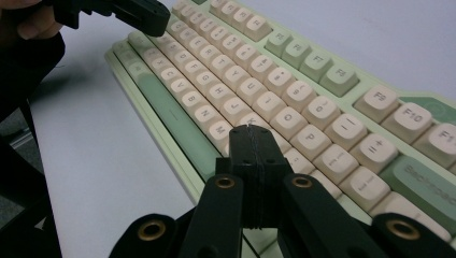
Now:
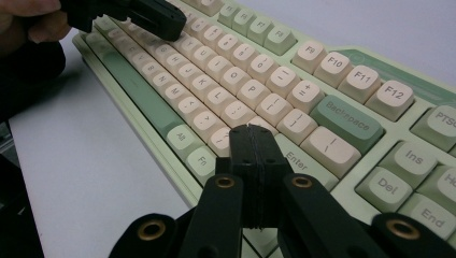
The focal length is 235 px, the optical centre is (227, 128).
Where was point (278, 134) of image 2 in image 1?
[343, 198]
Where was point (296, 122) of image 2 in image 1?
[366, 185]
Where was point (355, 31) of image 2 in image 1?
[417, 66]
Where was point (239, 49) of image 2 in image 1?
[293, 87]
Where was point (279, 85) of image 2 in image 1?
[343, 136]
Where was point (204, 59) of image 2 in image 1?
[252, 94]
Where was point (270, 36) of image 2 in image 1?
[329, 74]
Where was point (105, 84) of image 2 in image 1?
[141, 110]
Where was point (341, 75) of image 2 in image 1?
[419, 132]
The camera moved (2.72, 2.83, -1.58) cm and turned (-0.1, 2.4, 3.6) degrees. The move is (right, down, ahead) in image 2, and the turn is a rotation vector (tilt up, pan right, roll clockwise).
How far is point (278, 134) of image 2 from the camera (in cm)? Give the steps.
Match in image 1: (343, 198)
Lens distortion: small
Corrected for the turn = (343, 198) rotated by (0.1, -2.4, -3.6) degrees = (335, 189)
Shift in x = 335 - 278 = 57 px
Pixels from centre = 335 - 227 = 108 px
Depth = (focal length × move right - pixels from centre × move ahead) / shift = (235 × 2.72 - 108 × (-1.58)) / 57 = (639.2 - (-170.64)) / 57 = 809.84 / 57 = 14.2 cm
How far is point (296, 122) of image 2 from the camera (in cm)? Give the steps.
Match in image 1: (366, 185)
Lens distortion: small
Corrected for the turn = (366, 185) rotated by (0.1, -2.4, -3.6) degrees = (356, 175)
Shift in x = 356 - 296 = 60 px
Pixels from centre = 356 - 227 = 129 px
Depth = (focal length × move right - pixels from centre × move ahead) / shift = (235 × 2.72 - 129 × (-1.58)) / 60 = (639.2 - (-203.82)) / 60 = 843.02 / 60 = 14.1 cm
